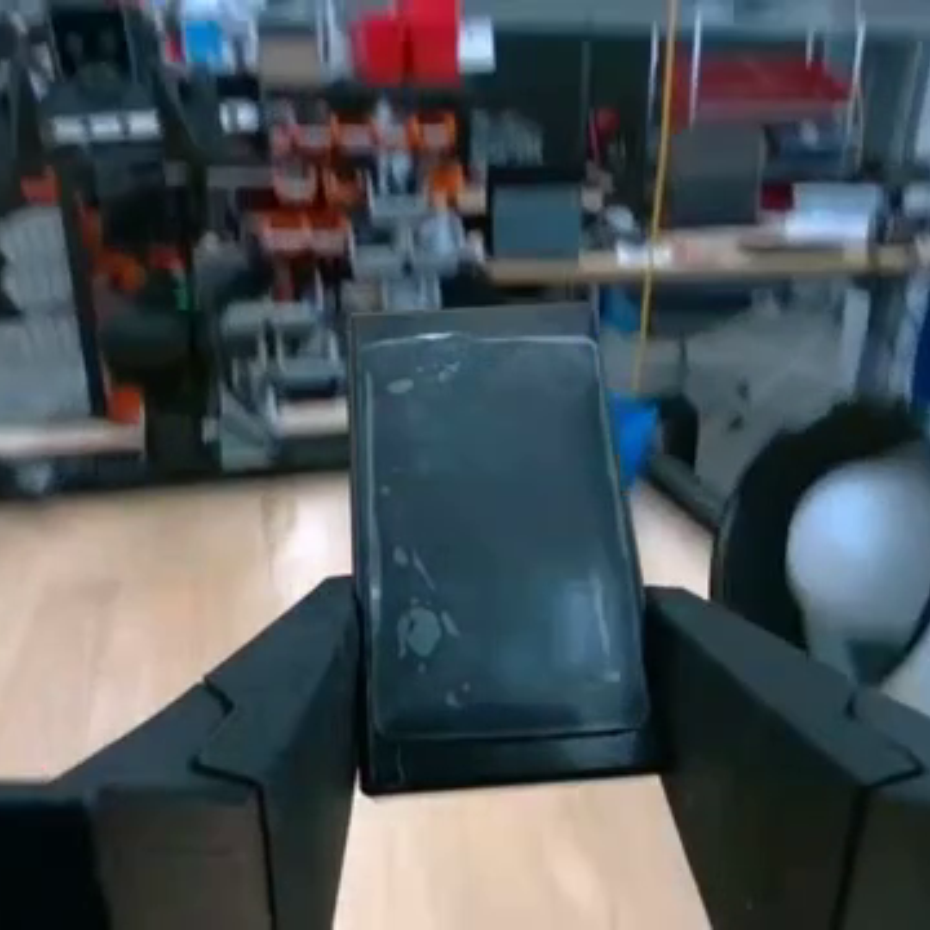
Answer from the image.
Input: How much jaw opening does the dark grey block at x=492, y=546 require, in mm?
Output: 33mm.
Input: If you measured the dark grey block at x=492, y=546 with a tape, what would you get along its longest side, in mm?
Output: 58mm.
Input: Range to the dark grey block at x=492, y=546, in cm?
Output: 9.8cm.
